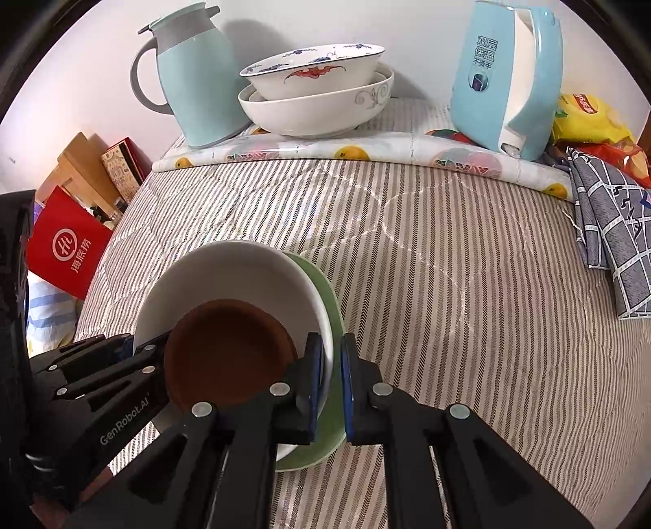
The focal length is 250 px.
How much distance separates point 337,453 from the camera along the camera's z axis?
142 millimetres

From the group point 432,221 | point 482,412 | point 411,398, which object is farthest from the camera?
point 432,221

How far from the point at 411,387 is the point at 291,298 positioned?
0.104 meters

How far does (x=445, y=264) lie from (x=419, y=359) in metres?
0.080

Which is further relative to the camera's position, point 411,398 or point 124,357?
point 124,357

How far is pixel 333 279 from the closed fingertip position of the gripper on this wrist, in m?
0.079

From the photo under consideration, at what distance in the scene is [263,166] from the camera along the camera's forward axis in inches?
10.87

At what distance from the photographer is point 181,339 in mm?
116

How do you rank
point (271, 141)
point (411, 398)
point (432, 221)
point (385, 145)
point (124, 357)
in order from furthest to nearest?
point (271, 141) > point (385, 145) > point (432, 221) > point (124, 357) > point (411, 398)

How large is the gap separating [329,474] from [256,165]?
1.065ft

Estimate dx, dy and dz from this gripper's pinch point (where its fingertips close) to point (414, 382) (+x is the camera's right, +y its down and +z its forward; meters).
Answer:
(0.058, 0.037, 0.028)

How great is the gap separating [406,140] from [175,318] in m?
0.264

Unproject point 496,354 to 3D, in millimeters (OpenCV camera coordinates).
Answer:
(126, 59, 154)

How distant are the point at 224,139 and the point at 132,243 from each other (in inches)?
8.16

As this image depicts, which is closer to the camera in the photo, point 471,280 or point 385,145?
point 471,280

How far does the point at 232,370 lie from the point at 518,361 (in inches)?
7.97

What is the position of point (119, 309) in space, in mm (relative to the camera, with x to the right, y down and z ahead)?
(-258, 40, 223)

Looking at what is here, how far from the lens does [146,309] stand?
0.124 meters

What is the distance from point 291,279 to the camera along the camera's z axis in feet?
0.428

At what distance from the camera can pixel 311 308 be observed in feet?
0.422

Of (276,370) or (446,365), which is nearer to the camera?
(276,370)

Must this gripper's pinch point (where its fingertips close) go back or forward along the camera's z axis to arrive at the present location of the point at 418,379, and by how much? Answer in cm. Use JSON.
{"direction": "forward", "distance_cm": 2.9}

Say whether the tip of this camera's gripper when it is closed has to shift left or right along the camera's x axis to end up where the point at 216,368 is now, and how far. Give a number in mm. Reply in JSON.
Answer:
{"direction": "left", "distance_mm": 65}

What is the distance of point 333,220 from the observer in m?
0.224

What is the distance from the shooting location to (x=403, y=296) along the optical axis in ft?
0.609

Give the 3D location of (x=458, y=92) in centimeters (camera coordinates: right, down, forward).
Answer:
(15.9, -22.9, 21.7)

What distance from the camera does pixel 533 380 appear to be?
0.450 ft
